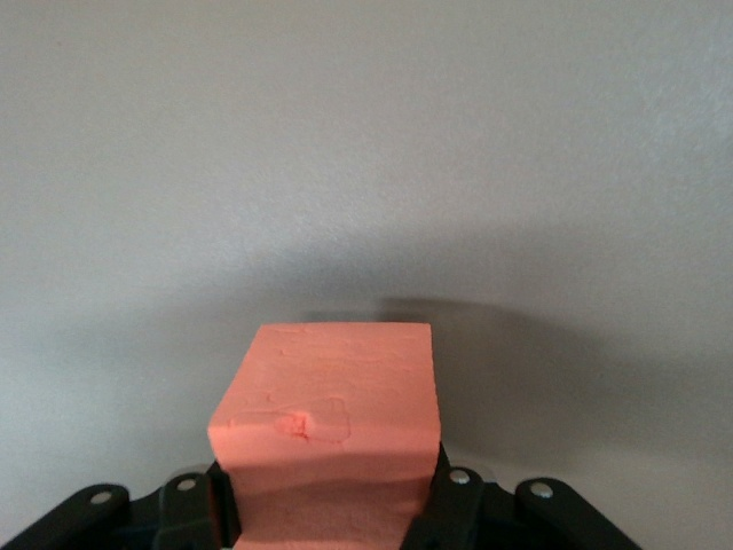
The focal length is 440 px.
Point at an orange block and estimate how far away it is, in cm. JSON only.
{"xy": [324, 426], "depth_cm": 11.5}
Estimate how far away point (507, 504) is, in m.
0.110
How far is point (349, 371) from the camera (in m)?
0.137
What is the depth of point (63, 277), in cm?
28.5
